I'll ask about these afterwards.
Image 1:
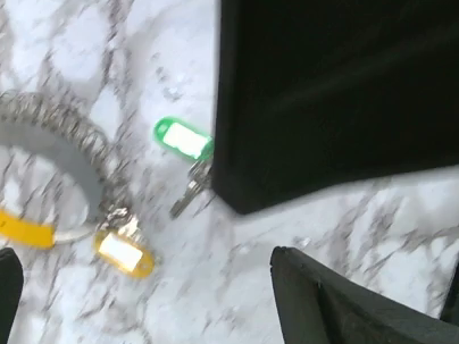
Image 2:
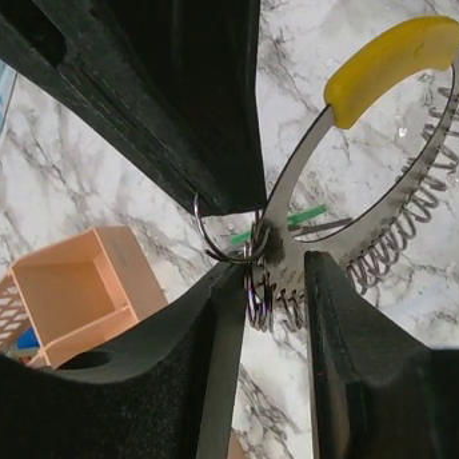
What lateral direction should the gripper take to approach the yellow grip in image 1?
left
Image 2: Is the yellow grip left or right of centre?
right
